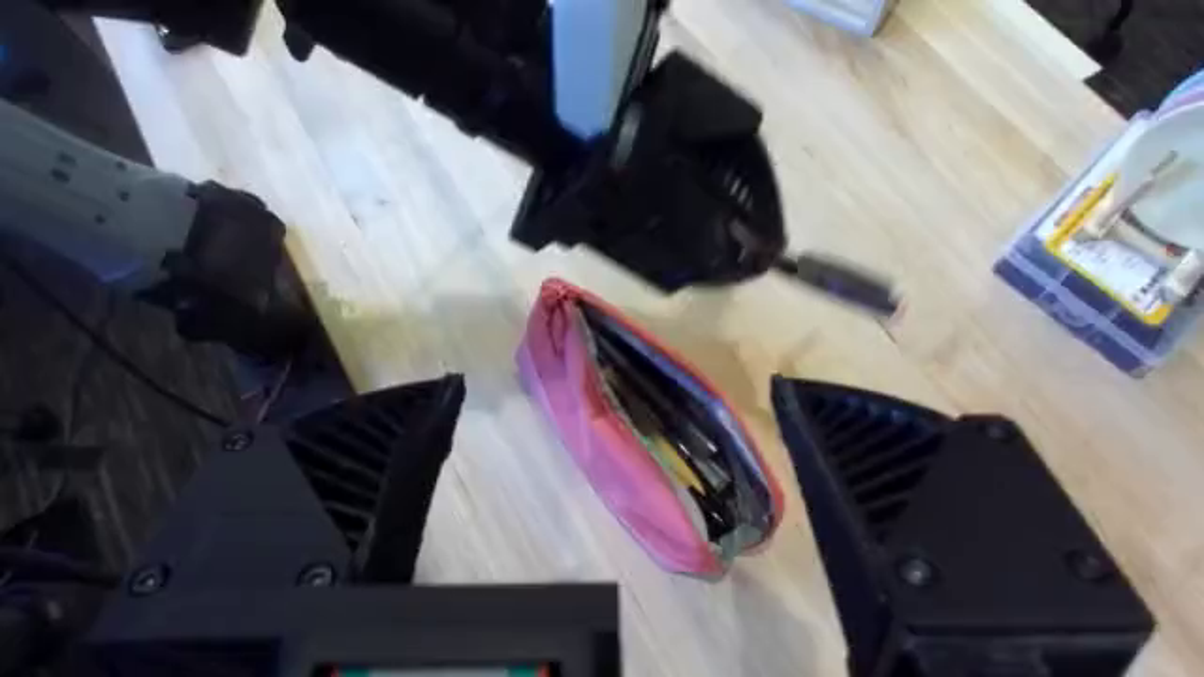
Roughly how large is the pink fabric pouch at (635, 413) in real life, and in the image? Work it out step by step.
Real size ≈ 22.0 cm
Edge pixels: (540, 290), (743, 552)
Size in pixels = √((743 - 540)² + (552 - 290)²) = 331 px
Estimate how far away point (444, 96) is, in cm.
25.3
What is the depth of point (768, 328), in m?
0.55
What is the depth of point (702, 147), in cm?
27.0
